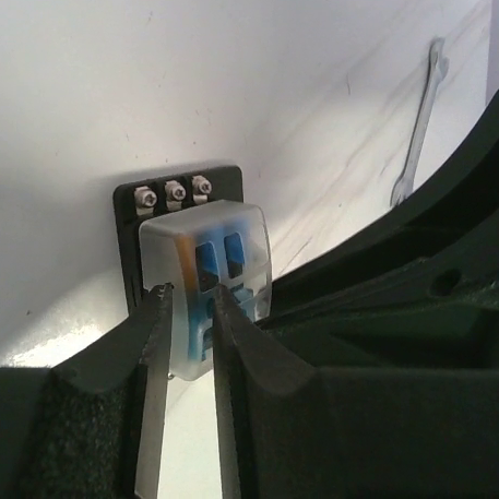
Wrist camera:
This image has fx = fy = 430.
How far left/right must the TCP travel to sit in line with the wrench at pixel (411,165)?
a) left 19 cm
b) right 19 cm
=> b
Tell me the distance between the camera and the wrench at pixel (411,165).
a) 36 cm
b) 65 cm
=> a
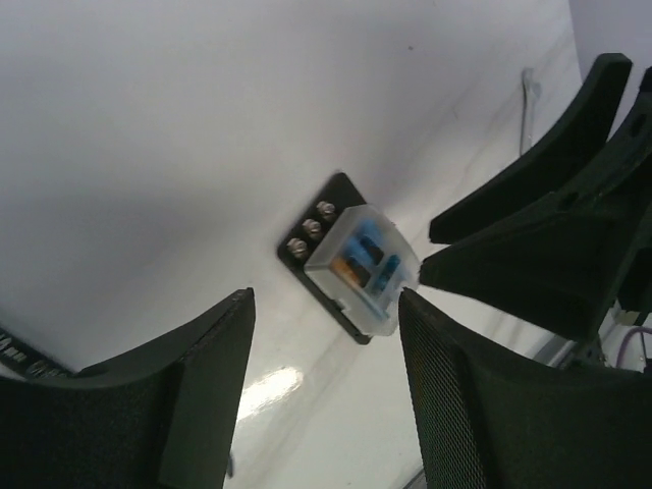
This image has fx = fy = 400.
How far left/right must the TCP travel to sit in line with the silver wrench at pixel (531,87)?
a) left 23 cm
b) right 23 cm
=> b
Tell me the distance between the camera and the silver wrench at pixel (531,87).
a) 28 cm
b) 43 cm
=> b
